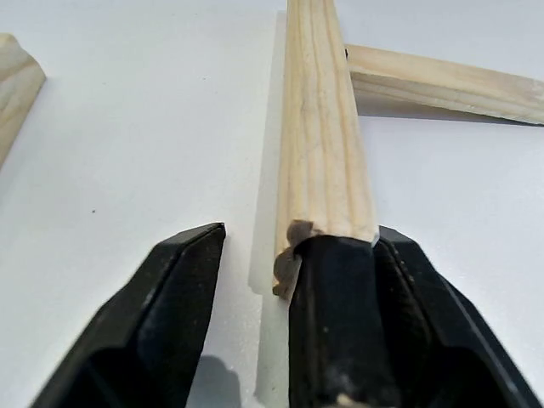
Prompt: If I'm looking through this camera, how far away is the point at x=322, y=189, in mm? Roughly is fine. Format: JSON
Response: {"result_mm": 73}

Prompt: If I'm looking through this camera, how far away is the point at x=197, y=376, in mm? Roughly is fine. Format: JSON
Response: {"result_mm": 77}

Prompt: If I'm looking through this camera, how far away is the point at x=37, y=138, in mm? Roughly is fine. Format: JSON
Response: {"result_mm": 125}

Prompt: If I'm looking through this camera, how far away is the point at x=239, y=380, in mm? Roughly is fine. Format: JSON
Response: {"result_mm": 78}

Prompt: If I'm looking through this camera, how far away is the point at x=130, y=218, in mm? Roughly is fine. Format: JSON
Response: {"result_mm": 105}

Prompt: If I'm looking through this camera, how far away is the point at x=280, y=280, in mm? Roughly is fine. Format: JSON
Response: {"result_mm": 82}

